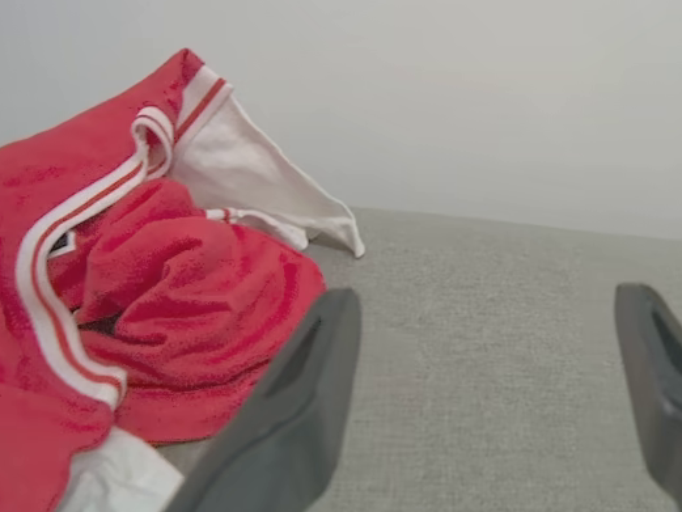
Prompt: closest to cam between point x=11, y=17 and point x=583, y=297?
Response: point x=583, y=297

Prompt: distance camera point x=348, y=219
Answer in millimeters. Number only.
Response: 384

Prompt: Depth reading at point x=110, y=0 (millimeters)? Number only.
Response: 552

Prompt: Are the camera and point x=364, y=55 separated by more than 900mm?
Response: No

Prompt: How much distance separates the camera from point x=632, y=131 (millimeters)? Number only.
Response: 579

